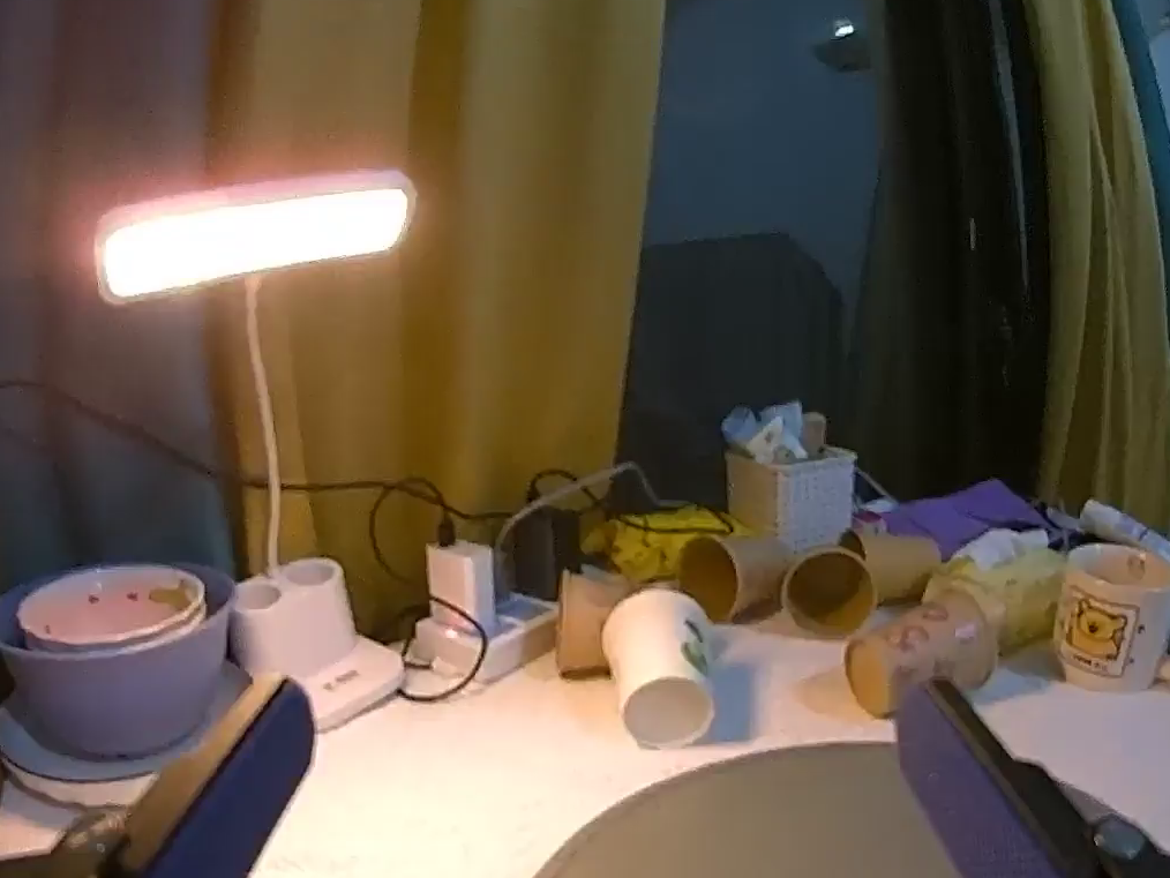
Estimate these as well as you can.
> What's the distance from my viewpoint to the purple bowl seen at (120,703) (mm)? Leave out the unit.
292
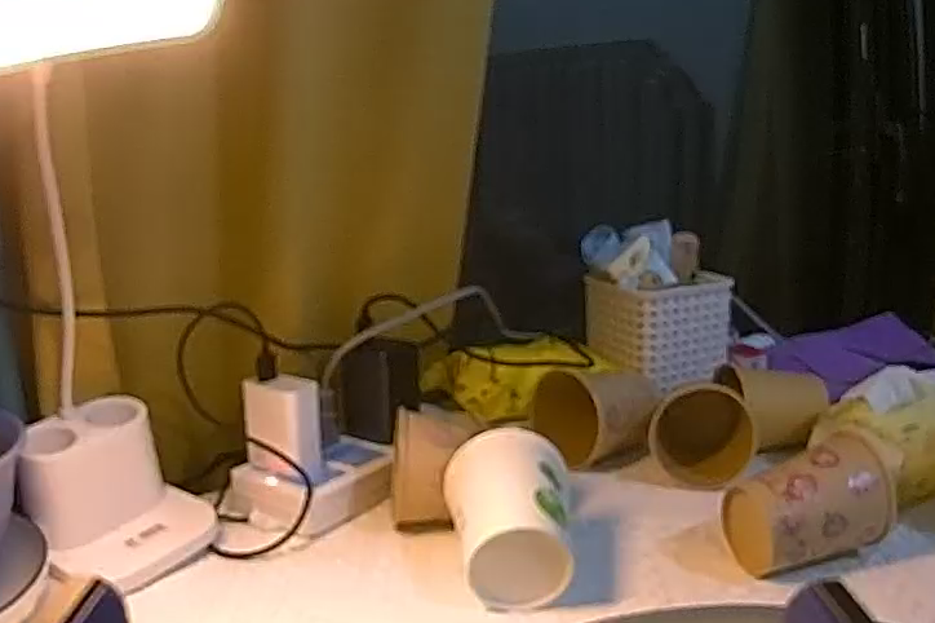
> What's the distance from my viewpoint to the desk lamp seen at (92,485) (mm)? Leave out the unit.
415
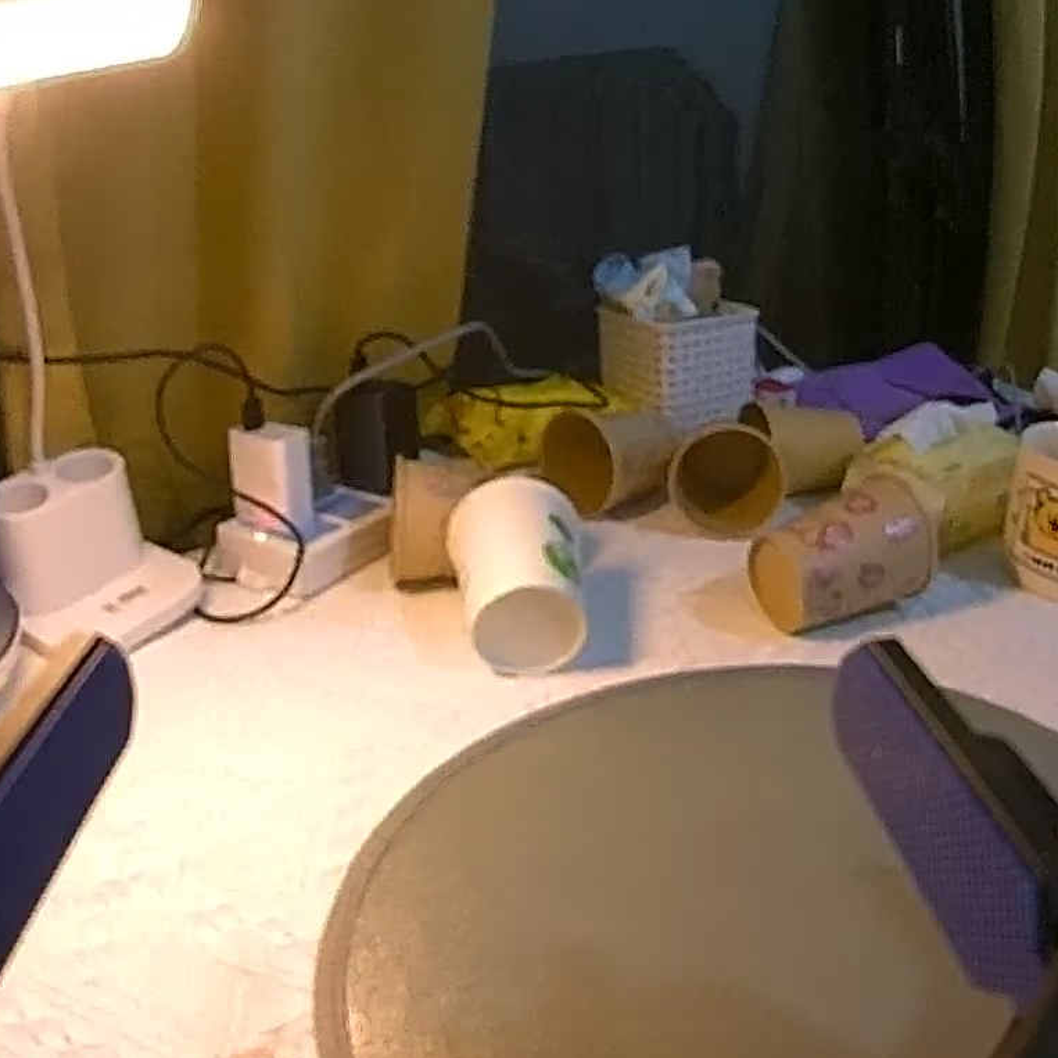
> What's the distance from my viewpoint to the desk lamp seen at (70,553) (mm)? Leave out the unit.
409
